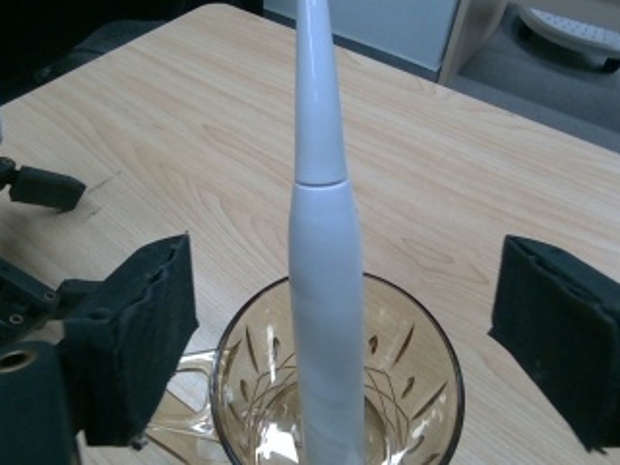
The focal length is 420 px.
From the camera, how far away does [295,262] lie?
0.13m

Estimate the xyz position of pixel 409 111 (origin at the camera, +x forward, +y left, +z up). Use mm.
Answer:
(376, -89, 108)

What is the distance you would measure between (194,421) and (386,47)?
1407 mm

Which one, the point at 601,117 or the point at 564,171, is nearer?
the point at 564,171

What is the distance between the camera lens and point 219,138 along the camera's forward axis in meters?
0.35

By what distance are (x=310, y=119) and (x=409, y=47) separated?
1.39 metres

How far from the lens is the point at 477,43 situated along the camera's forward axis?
147.0 centimetres

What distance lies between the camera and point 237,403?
144 millimetres

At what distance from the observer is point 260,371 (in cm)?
15.8

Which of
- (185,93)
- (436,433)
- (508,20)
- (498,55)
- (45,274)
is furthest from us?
(508,20)

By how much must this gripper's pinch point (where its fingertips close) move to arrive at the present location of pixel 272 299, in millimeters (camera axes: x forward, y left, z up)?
(36, 22, -17)

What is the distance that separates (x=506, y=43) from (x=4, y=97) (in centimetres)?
169.7

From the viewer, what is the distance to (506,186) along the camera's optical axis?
321 mm

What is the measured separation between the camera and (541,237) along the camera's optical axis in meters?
0.29

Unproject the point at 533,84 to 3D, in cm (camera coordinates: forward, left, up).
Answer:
(138.8, -74.1, 49.1)

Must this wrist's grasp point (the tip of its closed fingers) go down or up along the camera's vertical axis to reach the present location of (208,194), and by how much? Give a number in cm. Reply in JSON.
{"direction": "up", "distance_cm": 3.4}

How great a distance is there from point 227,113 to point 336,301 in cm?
28.2

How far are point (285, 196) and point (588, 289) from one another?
0.25m

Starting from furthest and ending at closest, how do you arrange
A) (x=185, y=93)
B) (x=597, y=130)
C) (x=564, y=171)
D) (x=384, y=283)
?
1. (x=597, y=130)
2. (x=185, y=93)
3. (x=564, y=171)
4. (x=384, y=283)

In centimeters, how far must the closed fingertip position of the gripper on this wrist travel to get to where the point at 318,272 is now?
1.6

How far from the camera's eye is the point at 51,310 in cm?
20.4

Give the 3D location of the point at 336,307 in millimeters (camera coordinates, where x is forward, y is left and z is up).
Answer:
(131, -8, -23)

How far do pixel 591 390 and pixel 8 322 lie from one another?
0.21 m

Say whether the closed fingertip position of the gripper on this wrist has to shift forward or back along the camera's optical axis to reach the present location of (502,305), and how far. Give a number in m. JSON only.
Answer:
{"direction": "back", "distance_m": 0.018}

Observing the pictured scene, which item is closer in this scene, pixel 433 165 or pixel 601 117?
pixel 433 165

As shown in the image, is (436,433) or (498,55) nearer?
(436,433)

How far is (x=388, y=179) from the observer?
1.062ft
